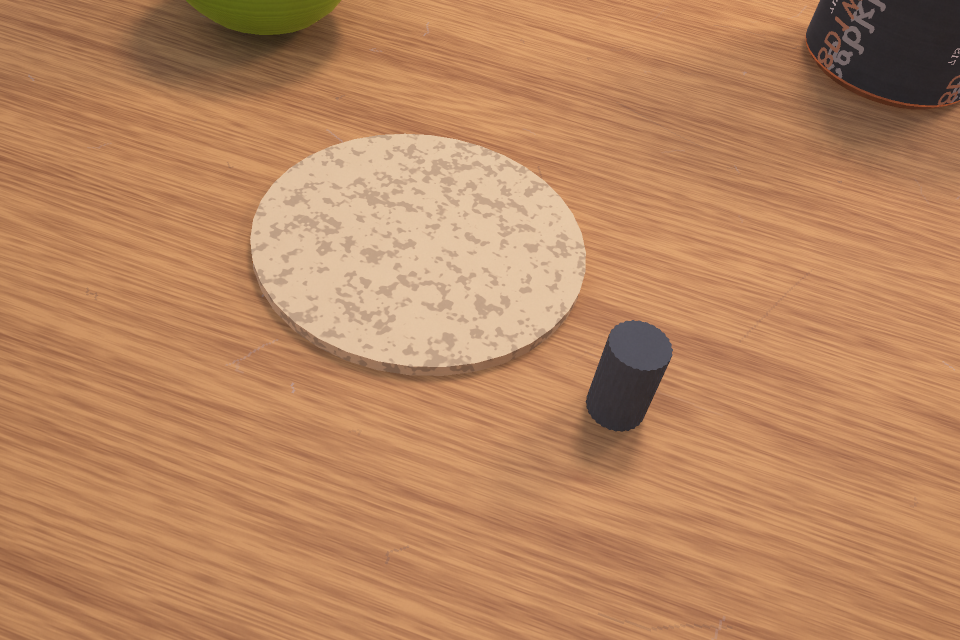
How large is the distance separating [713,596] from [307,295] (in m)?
0.135

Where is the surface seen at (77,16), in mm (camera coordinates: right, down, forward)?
(-156, -118, 335)

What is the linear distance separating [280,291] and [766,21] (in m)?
0.277

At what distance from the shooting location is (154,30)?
0.335 m

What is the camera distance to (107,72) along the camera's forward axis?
313 mm

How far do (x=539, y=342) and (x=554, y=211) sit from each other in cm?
5.6

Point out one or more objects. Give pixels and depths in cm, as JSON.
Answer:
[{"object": "coaster", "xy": [417, 254], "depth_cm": 26.5}]

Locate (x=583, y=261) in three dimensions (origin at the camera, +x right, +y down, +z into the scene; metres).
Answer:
(0.033, -0.018, 0.272)

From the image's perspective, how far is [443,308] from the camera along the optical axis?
0.825 ft

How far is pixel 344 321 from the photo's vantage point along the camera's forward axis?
0.799ft

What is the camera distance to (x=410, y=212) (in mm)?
277

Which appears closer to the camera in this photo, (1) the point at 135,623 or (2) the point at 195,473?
(1) the point at 135,623

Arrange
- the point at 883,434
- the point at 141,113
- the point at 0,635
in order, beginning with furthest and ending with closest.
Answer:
the point at 141,113, the point at 883,434, the point at 0,635

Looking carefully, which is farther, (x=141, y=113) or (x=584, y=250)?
(x=141, y=113)

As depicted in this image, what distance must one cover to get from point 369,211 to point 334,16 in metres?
0.125

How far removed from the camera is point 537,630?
195 millimetres

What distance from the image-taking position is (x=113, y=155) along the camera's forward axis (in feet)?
0.931

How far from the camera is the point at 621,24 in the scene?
38.2 cm
